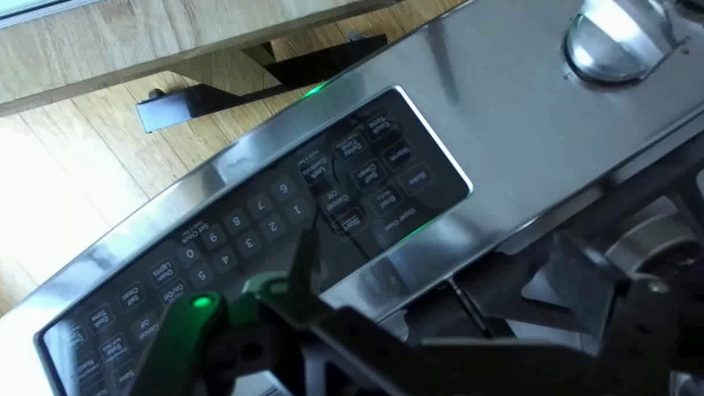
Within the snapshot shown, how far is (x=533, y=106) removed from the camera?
0.252 meters

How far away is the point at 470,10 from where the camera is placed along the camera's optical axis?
26.4 cm

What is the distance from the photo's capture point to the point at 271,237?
0.275m

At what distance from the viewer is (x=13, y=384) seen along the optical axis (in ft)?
0.943

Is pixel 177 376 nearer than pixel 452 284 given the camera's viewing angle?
Yes

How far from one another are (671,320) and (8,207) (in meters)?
1.479

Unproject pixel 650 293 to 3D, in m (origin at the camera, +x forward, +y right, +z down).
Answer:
(0.113, 0.079, 0.025)

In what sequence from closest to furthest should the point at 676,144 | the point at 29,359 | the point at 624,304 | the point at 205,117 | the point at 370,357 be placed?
the point at 370,357 → the point at 624,304 → the point at 676,144 → the point at 29,359 → the point at 205,117

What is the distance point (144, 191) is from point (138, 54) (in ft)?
2.657

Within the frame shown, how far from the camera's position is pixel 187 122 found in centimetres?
113.5

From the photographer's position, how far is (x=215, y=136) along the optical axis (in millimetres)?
1132

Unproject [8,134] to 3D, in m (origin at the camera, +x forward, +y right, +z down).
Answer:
(1.151, -0.921, -0.171)

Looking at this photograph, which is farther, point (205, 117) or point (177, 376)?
point (205, 117)

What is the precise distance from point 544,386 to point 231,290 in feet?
0.735

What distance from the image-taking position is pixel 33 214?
1174 mm

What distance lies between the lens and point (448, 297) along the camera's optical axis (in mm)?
247

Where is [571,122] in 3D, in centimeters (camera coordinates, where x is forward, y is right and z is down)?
(24.8, 12.7, -4.4)

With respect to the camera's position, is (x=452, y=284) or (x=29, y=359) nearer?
(x=452, y=284)

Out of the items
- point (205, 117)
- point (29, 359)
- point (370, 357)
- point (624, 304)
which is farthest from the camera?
point (205, 117)

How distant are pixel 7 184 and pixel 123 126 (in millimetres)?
361

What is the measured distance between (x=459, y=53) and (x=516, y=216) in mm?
105

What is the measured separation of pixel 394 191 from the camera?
10.39 inches

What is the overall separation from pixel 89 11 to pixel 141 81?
78.8cm
